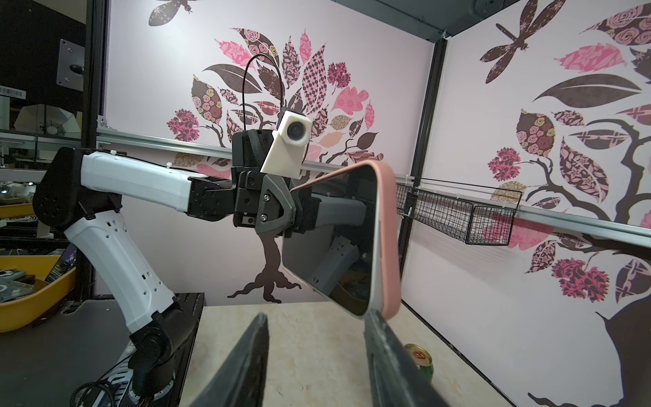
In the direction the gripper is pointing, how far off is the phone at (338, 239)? 4.7 cm
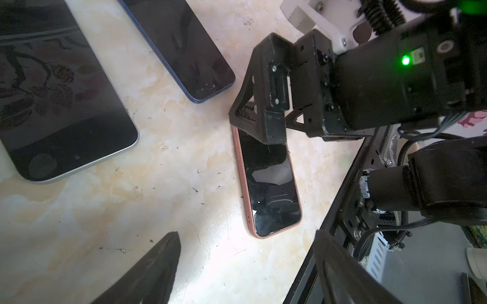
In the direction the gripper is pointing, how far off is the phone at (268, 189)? 9.4 cm
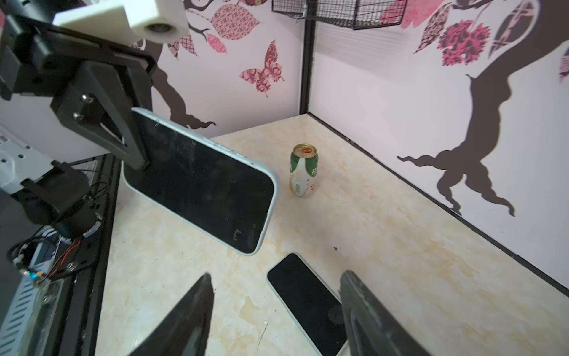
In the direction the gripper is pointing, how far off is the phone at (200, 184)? 8.1 cm
